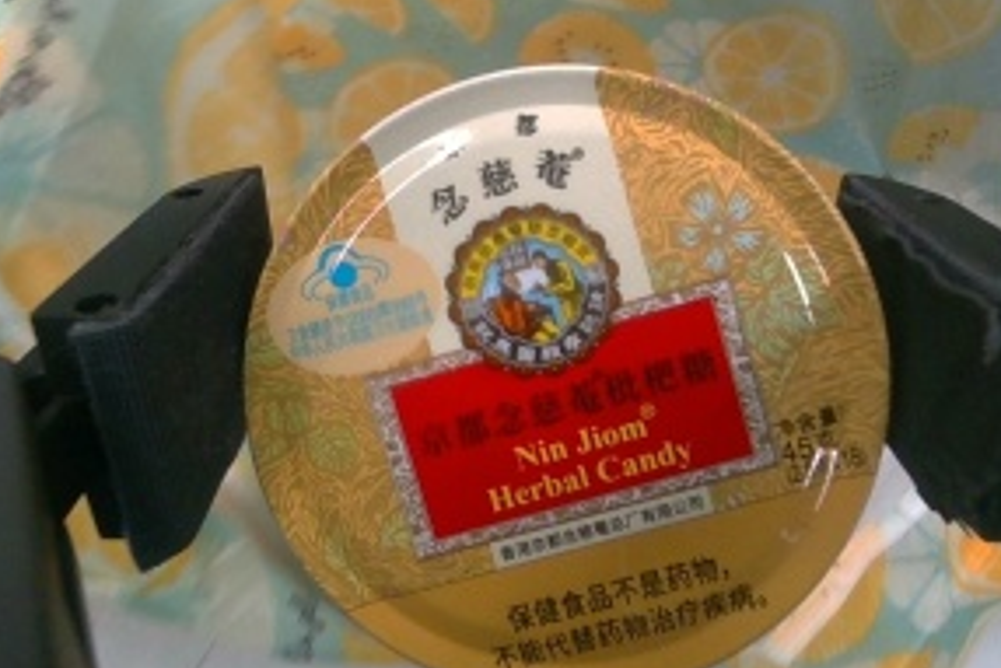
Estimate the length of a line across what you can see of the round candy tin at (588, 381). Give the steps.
Real size ≈ 6.4 cm
Edges: (250, 381), (887, 381)
Apparent size = 887 - 250 = 637 px
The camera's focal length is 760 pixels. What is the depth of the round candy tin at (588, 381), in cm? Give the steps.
Depth = focal length × real size / apparent size = 760 × 6.4 / 637 = 7.6 cm
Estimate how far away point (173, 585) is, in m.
0.194
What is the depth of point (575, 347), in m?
0.075
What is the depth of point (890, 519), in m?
0.212
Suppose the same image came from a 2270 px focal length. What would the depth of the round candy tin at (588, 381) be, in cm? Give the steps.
Depth = focal length × real size / apparent size = 2270 × 6.4 / 637 = 22.8 cm
